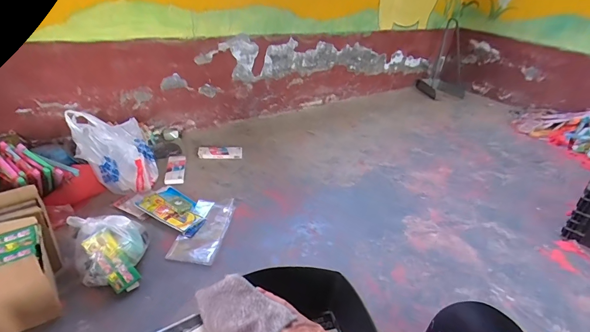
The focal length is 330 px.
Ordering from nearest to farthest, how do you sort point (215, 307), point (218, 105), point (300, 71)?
point (215, 307)
point (218, 105)
point (300, 71)

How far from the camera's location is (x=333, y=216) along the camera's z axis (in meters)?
1.35

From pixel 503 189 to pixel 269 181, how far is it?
3.848 ft

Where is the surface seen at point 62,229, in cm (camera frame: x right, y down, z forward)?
(-78.6, 21.4, 111.9)

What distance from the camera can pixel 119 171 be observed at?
1353mm

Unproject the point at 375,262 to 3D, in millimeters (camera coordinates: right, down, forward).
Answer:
(278, 336, 1151)

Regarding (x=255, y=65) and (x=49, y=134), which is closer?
(x=49, y=134)

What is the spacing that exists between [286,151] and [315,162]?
0.20m

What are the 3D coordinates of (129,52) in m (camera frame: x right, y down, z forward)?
(-0.790, -0.542, 1.580)

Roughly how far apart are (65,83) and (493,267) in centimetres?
189.5

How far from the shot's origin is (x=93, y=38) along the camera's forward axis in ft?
5.15

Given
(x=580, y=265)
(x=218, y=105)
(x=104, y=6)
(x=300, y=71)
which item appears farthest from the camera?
(x=300, y=71)

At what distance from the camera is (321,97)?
99.93 inches

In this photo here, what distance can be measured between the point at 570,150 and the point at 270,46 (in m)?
1.99

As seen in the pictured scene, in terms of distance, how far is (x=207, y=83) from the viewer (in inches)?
74.35

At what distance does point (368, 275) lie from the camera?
3.584 feet

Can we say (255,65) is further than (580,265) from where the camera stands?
Yes

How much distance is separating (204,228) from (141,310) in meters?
0.35

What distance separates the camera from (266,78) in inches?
85.06

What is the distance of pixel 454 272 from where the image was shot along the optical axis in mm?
1131

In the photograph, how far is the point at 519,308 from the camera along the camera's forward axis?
3.377 ft

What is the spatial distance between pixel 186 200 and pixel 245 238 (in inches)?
12.12
